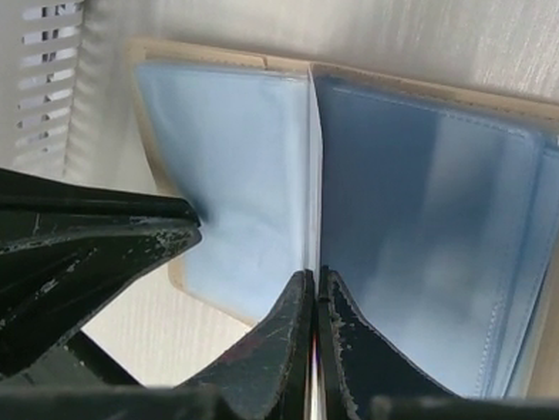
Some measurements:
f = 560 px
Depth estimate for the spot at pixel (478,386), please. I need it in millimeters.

about 150 mm

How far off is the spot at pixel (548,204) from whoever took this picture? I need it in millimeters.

about 120 mm

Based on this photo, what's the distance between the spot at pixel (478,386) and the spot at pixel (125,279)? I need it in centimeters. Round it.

about 12 cm

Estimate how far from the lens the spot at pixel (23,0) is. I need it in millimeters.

about 187 mm

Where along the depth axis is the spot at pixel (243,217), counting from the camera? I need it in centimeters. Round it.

about 19 cm

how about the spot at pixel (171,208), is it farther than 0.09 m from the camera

yes

